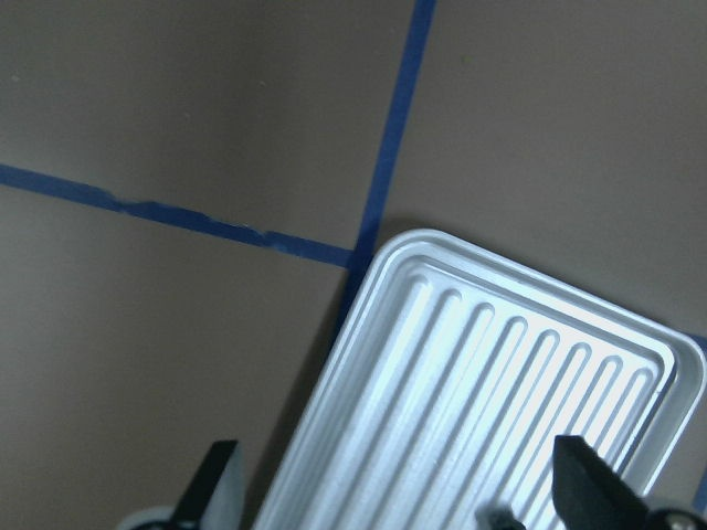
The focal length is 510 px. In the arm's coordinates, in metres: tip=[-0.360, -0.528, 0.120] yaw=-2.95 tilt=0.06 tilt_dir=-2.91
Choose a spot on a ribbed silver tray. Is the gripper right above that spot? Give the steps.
Ribbed silver tray: at (470, 358)
Spot straight below the gripper: (364, 347)
Gap right in the picture ≈ 0.058 m
Gap up in the picture ≈ -0.009 m
Picture right, in the arm's axes = (cos(yaw), sin(yaw)) = (cos(-2.95), sin(-2.95)) = (-0.982, -0.190)
Picture up, in the arm's axes = (-sin(yaw), cos(yaw)) = (0.190, -0.982)
Move = gap right × picture right + gap up × picture up = 0.058 × (-0.982, -0.190) + (-0.009) × (0.190, -0.982) = (-0.059, -0.002) m
Goal = tip + move = (-0.360, -0.528) + (-0.059, -0.002) = (-0.419, -0.530) m
Length of the move = √((-0.059)² + (-0.002)²) = 0.059 m
Lined up (within 0.02 m)? 0.059 ≥ 0.02, so no
